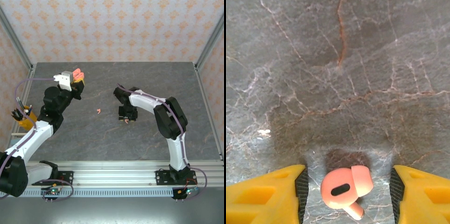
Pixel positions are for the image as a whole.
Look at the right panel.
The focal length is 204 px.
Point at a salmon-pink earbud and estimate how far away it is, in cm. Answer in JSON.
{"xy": [342, 187], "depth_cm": 8.1}
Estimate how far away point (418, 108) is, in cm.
7.8
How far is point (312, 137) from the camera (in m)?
0.09
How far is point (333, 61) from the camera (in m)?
0.07
